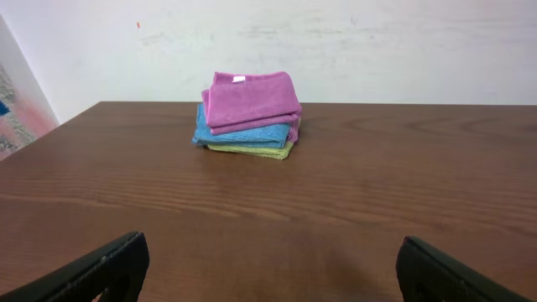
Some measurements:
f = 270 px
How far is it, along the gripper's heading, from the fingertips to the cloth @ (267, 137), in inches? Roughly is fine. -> Approximately 12 inches.
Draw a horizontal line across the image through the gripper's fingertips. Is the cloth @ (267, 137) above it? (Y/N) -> Y.
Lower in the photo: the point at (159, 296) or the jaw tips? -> The point at (159, 296).
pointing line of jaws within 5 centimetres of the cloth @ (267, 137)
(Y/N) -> N
